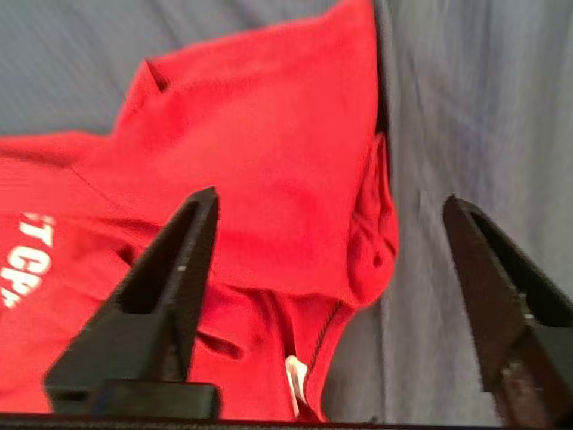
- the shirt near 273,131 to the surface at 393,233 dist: 0.08 metres
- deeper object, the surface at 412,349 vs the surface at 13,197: the surface at 13,197
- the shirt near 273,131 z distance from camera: 0.18 metres
